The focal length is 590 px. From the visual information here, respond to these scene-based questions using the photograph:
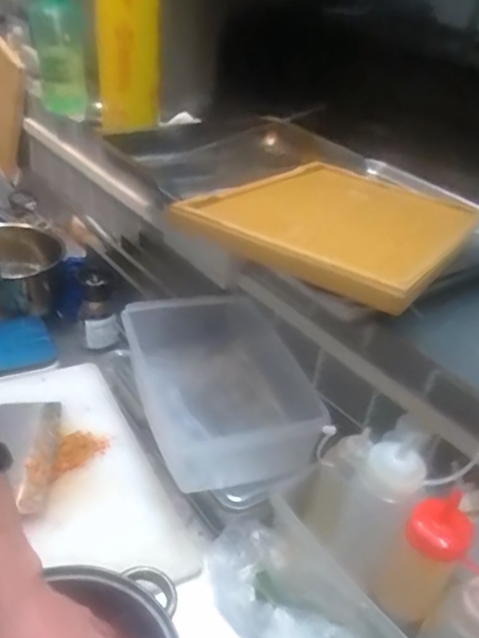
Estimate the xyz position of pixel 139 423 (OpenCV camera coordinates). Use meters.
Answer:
(-0.140, 0.146, 0.807)

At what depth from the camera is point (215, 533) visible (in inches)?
27.70

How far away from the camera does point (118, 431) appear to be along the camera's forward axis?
2.625 feet

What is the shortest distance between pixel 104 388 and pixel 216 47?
1.809 m

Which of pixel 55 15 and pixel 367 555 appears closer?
pixel 367 555

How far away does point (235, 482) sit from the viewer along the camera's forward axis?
672mm

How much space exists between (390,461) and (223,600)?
25.5 centimetres

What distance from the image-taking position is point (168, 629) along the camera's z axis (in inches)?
19.85

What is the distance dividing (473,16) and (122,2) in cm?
142.7

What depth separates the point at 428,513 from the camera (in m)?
0.514

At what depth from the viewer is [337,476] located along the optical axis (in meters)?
0.633

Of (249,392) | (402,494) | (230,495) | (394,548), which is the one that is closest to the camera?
(402,494)

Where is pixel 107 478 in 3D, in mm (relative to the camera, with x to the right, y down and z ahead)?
(-168, 204, 730)

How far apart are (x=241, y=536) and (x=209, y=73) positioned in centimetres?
205.6

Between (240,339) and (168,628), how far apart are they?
45.3cm

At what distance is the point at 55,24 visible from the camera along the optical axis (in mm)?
1164

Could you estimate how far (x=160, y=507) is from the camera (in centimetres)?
71.2

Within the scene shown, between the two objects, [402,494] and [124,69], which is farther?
[124,69]

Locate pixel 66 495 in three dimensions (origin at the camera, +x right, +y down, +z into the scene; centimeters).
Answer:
(-21.4, 21.9, 70.6)

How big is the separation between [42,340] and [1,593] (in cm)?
53.1

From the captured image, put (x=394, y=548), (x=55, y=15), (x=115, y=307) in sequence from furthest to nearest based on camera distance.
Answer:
(x=55, y=15) > (x=115, y=307) > (x=394, y=548)

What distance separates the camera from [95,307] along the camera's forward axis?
0.926 metres

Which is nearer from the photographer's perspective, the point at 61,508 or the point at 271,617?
the point at 271,617
